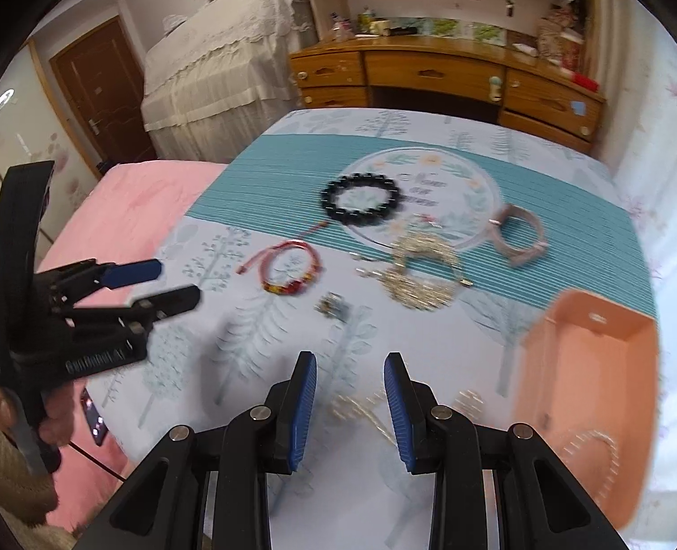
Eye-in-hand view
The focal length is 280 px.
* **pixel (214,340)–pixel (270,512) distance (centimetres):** 16.4
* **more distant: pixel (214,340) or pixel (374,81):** pixel (374,81)
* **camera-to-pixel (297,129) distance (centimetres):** 46.2
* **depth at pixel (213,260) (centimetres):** 30.2
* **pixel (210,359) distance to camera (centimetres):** 22.9
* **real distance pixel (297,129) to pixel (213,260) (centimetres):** 31.1
